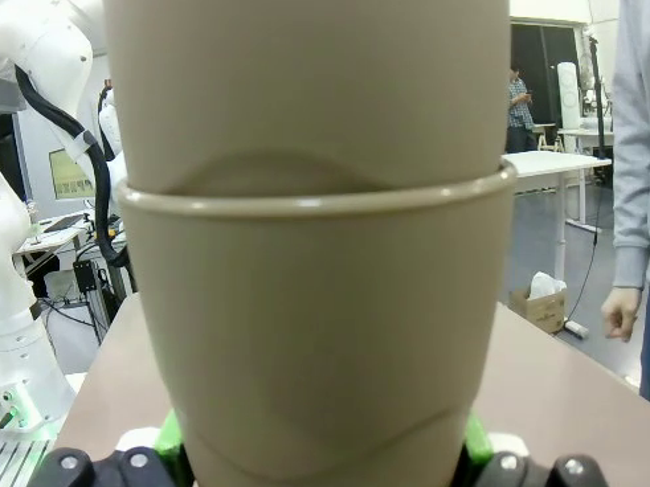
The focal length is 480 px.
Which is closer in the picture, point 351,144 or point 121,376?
point 351,144

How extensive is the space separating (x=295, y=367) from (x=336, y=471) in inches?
0.97

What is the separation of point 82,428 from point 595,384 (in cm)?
54.1

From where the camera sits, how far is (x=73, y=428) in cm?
48.3

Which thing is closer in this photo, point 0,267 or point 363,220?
point 363,220

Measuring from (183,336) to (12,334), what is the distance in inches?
31.55

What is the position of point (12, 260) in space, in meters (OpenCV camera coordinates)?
(-0.516, 0.029, 0.686)

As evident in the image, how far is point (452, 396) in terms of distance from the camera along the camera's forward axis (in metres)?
0.082

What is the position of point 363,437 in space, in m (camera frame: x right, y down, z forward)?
(0.007, 0.032, 0.077)

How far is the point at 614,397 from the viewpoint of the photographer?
0.348 meters

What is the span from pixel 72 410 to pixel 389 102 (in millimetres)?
602

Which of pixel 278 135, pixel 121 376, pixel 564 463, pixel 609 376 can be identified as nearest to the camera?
pixel 278 135

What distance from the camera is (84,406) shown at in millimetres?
531

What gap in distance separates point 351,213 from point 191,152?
2.3 centimetres

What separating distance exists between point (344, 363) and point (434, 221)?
0.96 inches

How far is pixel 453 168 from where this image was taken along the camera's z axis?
6.6cm

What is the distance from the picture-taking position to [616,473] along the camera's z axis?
0.273 m

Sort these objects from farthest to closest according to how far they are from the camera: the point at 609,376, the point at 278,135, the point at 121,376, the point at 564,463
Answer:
the point at 121,376
the point at 609,376
the point at 564,463
the point at 278,135

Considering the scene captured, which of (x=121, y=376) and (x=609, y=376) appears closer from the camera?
(x=609, y=376)

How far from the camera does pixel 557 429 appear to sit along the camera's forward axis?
34.2 cm

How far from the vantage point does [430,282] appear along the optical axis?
0.225 ft

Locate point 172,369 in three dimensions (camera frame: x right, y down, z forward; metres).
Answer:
(-0.027, 0.023, 0.081)

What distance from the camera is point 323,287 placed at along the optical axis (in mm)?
65
